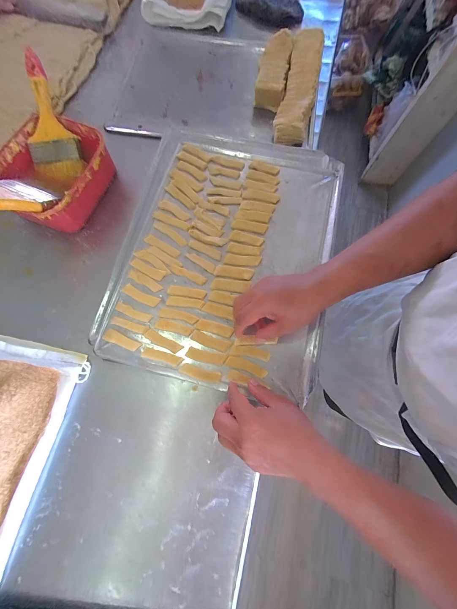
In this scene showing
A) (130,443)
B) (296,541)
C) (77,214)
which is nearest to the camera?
(130,443)

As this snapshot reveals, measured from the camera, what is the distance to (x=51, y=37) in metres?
0.580

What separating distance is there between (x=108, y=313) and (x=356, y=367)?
476 mm

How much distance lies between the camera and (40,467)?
0.340m

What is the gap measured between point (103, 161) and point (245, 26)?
57.4 centimetres

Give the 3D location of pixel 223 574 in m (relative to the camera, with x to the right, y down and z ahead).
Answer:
(-0.007, 0.355, 0.309)

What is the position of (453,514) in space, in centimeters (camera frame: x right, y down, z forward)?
(23.0, 21.4, 24.0)

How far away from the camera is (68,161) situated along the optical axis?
0.442 m

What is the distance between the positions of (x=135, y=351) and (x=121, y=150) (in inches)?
17.14

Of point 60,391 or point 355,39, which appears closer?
point 60,391

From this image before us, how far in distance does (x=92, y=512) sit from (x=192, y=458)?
0.152m

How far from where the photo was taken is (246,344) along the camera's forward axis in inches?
13.96

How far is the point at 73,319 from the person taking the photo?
404 mm

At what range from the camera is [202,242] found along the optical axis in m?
0.410

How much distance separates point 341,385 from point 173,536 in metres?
0.448

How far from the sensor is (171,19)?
616 mm

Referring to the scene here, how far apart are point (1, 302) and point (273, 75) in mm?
722

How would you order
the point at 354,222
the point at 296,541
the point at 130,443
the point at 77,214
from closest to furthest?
the point at 130,443 < the point at 77,214 < the point at 296,541 < the point at 354,222

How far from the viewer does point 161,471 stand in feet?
1.116

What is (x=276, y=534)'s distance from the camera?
1067mm

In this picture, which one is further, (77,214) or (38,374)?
(77,214)

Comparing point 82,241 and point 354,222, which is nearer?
point 82,241

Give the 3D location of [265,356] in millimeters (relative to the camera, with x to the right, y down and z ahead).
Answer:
(56, 78, 350)
